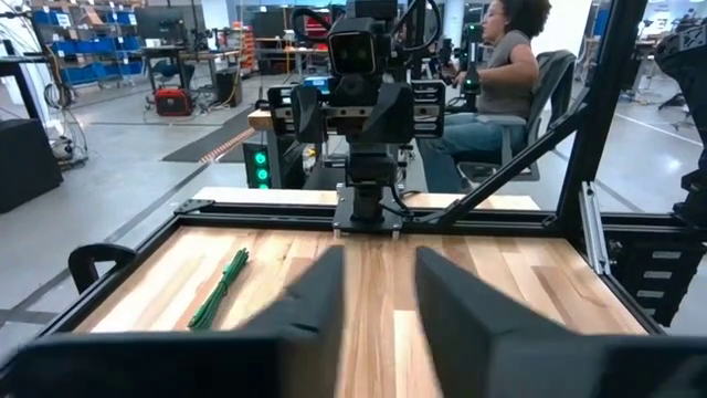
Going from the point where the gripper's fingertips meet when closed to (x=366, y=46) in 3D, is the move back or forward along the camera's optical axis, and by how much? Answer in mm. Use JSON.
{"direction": "forward", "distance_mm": 230}

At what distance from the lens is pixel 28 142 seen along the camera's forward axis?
2.641 meters

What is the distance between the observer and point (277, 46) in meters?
5.299

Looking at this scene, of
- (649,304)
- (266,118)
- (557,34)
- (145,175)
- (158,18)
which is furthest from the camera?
(158,18)

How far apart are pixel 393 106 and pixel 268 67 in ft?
18.527

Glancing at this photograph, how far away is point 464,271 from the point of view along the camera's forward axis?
87mm

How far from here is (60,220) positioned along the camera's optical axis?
7.949ft

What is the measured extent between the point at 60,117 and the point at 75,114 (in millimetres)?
1739

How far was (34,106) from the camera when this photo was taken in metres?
3.339

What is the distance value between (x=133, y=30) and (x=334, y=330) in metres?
6.458

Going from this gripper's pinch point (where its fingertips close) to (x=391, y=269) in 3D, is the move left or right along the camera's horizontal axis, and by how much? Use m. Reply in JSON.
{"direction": "right", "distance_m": 0.046}

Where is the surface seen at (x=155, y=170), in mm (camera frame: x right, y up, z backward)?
(-1828, 282, -3240)

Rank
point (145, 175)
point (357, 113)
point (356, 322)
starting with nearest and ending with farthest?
1. point (357, 113)
2. point (356, 322)
3. point (145, 175)

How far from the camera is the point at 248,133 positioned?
4.241m

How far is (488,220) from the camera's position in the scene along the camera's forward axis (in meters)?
0.674

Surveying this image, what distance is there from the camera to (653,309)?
66.4cm

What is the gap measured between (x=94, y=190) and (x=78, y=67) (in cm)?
314.3

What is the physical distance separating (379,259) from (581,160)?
14.38 inches

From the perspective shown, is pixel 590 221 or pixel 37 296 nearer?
pixel 590 221

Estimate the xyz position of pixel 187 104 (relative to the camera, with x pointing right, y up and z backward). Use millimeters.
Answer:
(-2307, 1331, -4868)

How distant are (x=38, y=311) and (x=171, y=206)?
1088 mm

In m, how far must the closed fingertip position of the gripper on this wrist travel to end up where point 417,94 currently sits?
0.302

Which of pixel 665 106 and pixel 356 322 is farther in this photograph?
pixel 665 106

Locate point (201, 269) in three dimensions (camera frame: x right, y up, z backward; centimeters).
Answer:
(-24.5, -10.7, -56.7)

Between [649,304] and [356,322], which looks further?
[649,304]

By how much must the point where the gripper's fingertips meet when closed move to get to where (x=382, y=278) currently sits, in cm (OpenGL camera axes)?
(3.1, -9.6, -43.4)

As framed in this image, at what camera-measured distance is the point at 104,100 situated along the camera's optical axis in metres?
5.498
